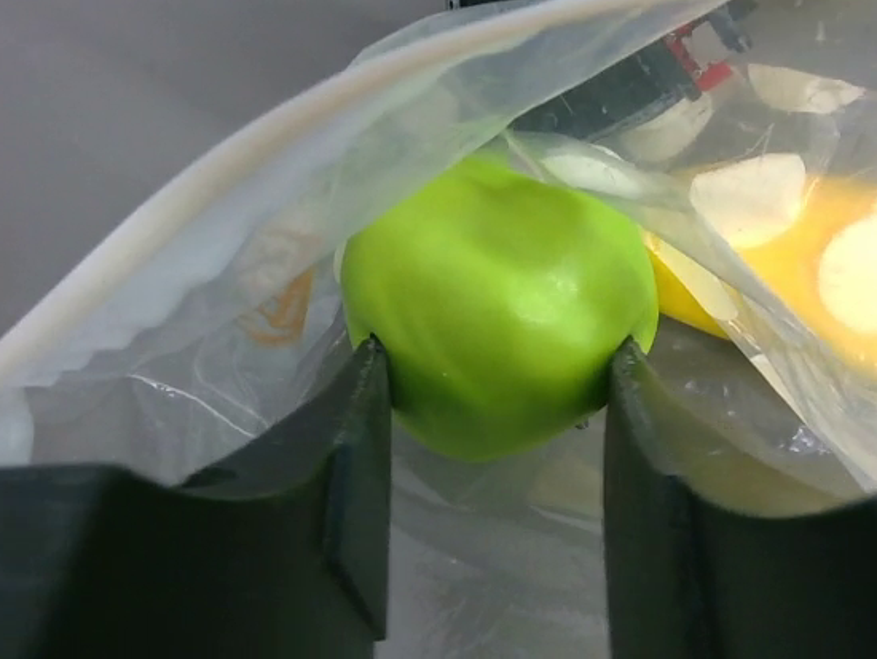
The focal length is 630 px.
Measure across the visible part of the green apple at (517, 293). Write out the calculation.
Real size ≈ 6.3 cm
Edge pixels: (391, 374), (630, 221)
Apparent size = √((630 − 391)² + (374 − 221)²) = 284 px
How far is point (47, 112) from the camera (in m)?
0.22
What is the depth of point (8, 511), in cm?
3.3
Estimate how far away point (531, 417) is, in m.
0.13
